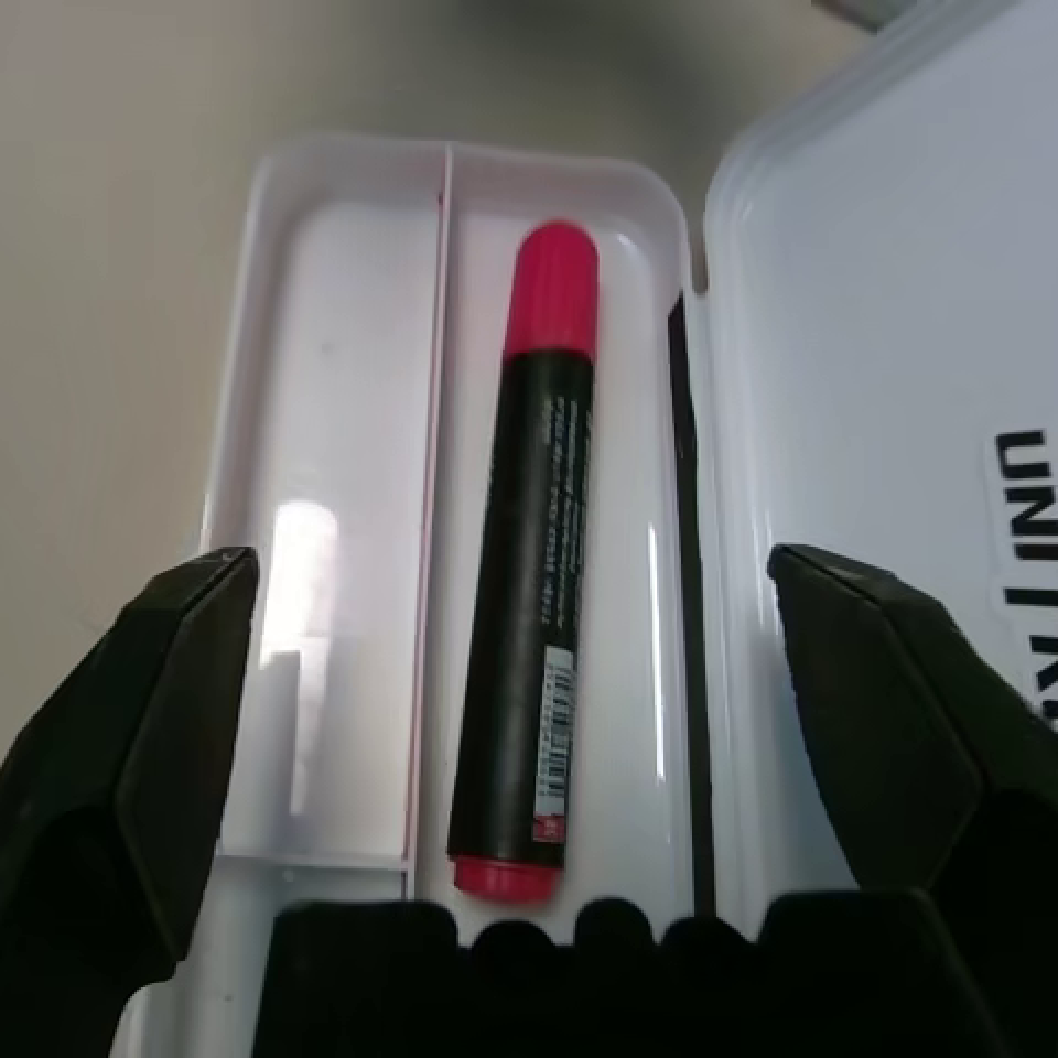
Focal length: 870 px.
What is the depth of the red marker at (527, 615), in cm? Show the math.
True size ≈ 12.5 cm
Edges: (501, 899), (563, 223)
Size in the image = √((563 - 501)² + (899 - 223)²) = 679 px
Distance = focal length × true size / size in the image = 870 × 12.5 / 679 = 16.0 cm
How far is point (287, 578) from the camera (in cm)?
15.7
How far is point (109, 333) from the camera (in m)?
0.172
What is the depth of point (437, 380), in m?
0.168
